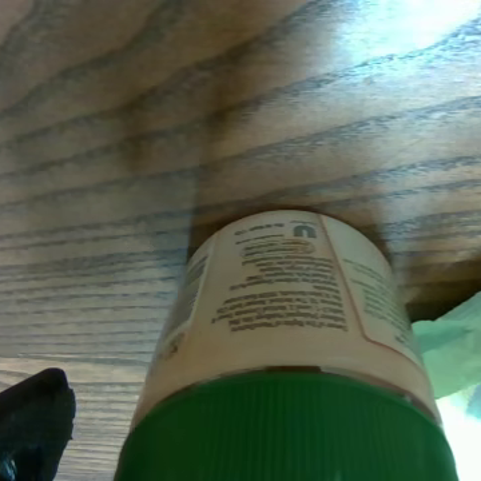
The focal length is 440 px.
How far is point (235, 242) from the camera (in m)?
0.113
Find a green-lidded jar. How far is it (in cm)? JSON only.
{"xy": [289, 396], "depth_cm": 6.8}
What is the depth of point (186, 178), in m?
0.122
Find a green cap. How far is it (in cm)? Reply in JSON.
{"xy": [265, 425], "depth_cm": 6.4}
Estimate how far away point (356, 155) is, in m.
0.118
